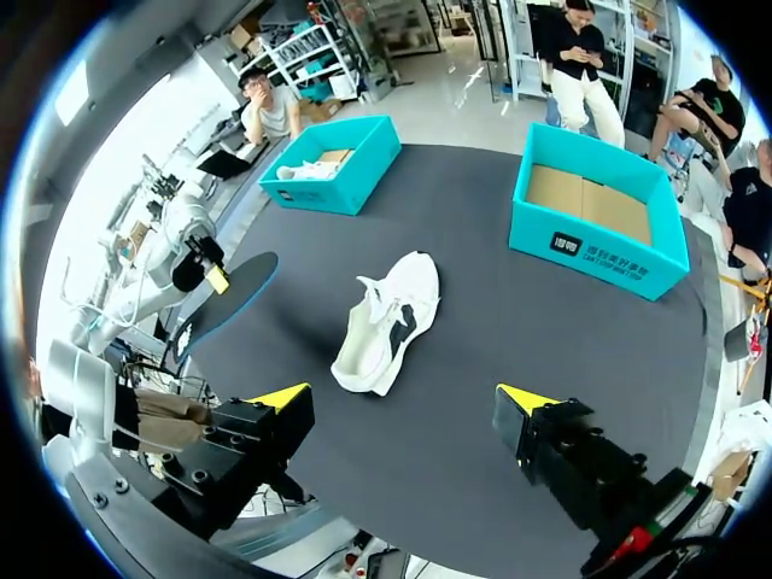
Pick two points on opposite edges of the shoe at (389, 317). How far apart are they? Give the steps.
Physical size ≈ 26.8 cm
Opposite edges: (368, 391), (409, 253)
Size in pixels = √((409 − 368)² + (391 − 253)²) = 144 px
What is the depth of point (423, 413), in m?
0.416
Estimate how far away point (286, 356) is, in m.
0.545
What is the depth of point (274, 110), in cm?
123.9
